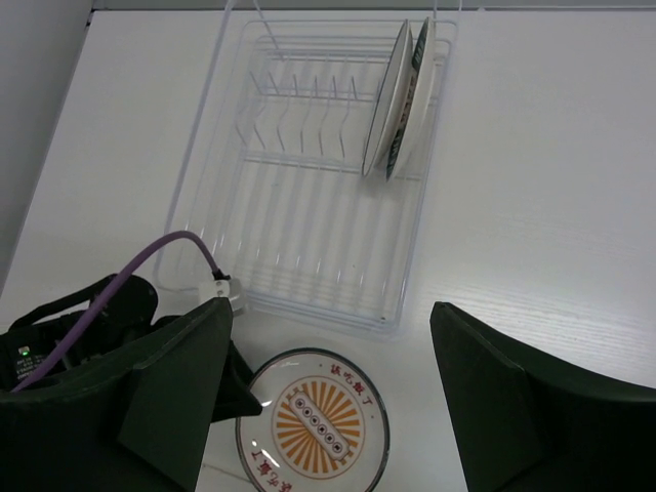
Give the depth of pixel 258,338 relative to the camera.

21.9 inches

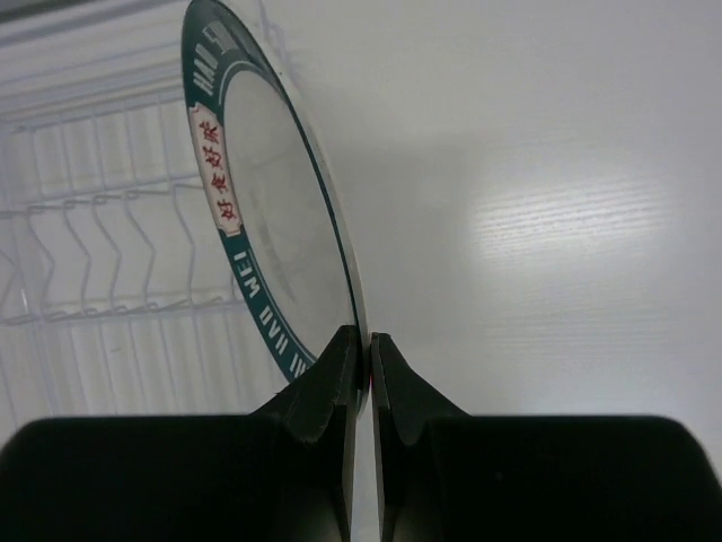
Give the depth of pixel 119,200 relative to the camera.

15.1 inches

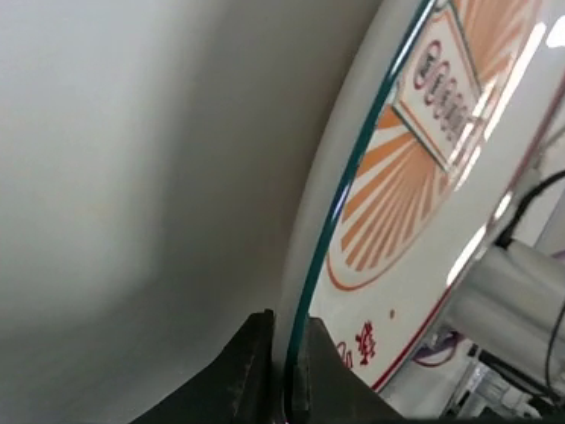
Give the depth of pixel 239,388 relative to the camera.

3.6 inches

